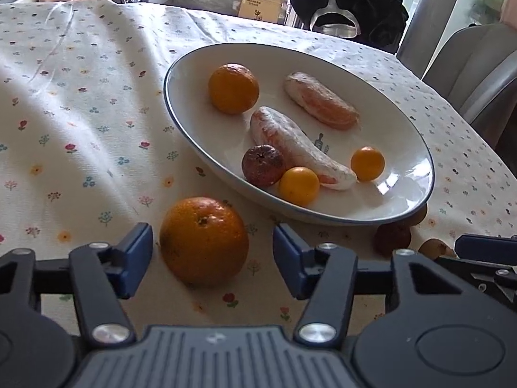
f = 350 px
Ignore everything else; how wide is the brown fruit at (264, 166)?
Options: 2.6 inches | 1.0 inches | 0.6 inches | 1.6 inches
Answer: 1.0 inches
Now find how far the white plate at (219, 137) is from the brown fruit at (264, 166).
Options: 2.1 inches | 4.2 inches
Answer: 2.1 inches
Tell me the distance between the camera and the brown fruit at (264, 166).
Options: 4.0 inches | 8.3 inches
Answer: 8.3 inches
